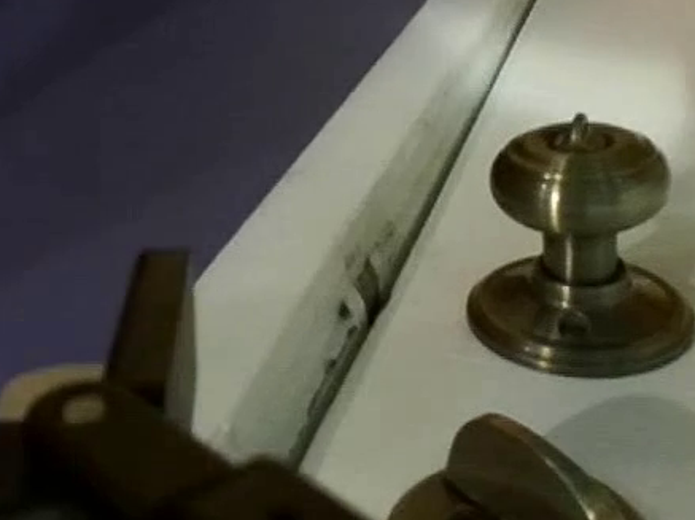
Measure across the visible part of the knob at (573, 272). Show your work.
Physical size ~ 7.3 cm
Endpoints: (548, 126), (591, 375)
Apparent size = sqrt((591 - 548)**2 + (375 - 126)**2) = 253 px
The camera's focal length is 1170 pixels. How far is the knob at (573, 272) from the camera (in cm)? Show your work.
Depth = focal length * physical size / apparent size = 1170 * 7.3 / 253 = 33.8 cm
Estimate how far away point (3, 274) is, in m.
0.408
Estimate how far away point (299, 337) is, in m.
0.334
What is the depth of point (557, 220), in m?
0.330
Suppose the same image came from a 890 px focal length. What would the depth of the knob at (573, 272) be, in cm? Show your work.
Depth = focal length * physical size / apparent size = 890 * 7.3 / 253 = 25.7 cm
